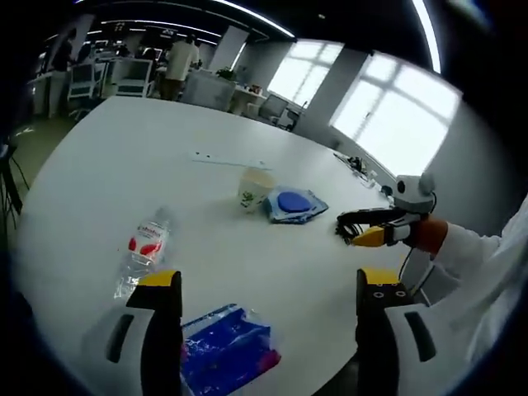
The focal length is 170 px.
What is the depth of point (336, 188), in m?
0.783
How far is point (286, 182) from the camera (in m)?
0.581
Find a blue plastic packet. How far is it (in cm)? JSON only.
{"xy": [233, 334], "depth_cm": 16.6}
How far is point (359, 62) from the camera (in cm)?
202.5
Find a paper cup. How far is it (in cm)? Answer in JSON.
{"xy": [253, 187], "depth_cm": 33.3}
